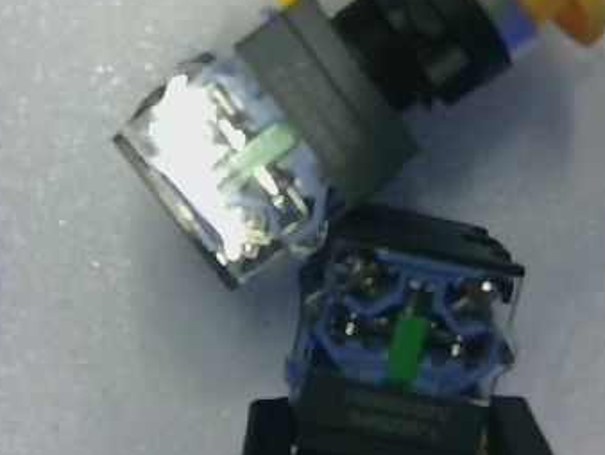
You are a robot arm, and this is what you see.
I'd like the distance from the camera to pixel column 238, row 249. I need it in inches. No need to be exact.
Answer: Roughly 5 inches.
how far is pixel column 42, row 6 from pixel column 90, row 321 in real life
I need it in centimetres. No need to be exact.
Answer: Roughly 6 centimetres.
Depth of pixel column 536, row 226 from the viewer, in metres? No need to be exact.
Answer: Roughly 0.17 metres.
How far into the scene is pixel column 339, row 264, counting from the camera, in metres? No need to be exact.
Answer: Roughly 0.15 metres.
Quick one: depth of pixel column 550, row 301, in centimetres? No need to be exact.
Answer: Roughly 17 centimetres.
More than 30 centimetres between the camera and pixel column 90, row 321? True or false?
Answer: False.
